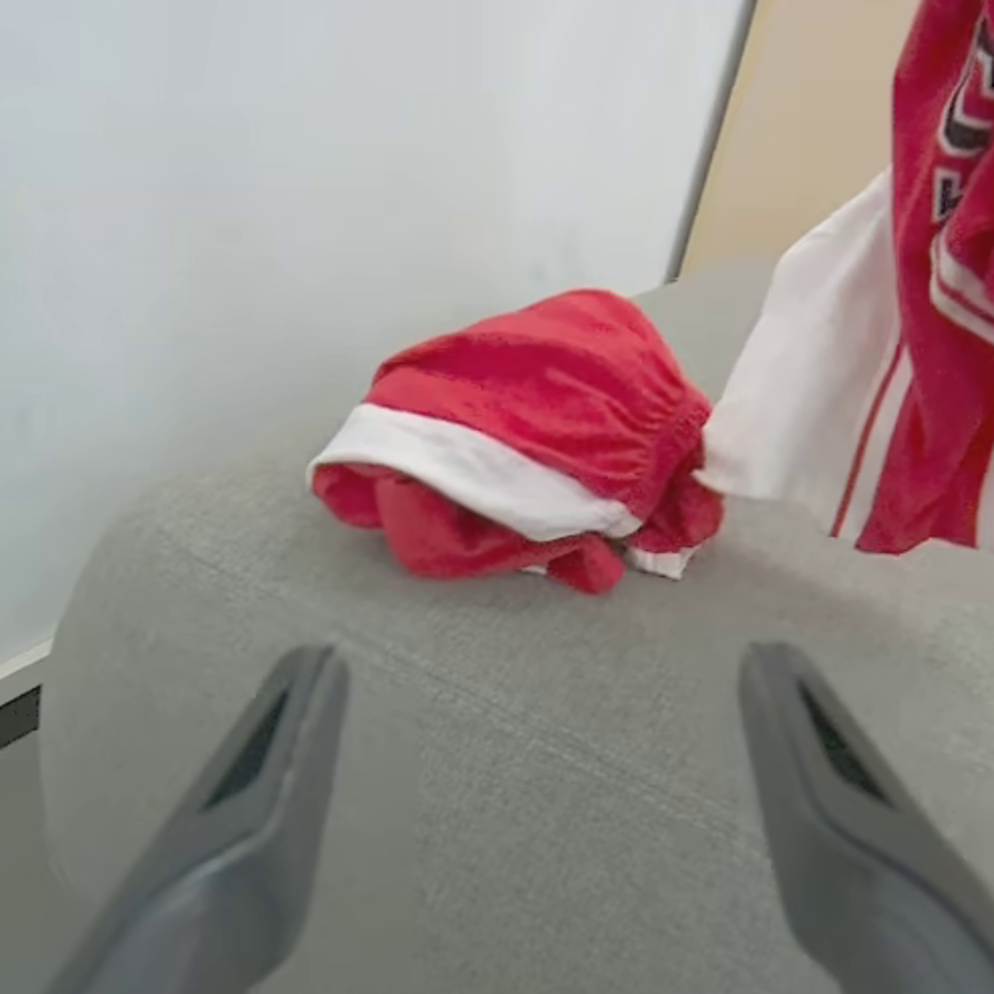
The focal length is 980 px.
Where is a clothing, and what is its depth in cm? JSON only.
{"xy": [508, 455], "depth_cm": 38.3}
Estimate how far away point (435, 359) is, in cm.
42.0
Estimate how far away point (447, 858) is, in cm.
37.5
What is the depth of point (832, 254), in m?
0.35
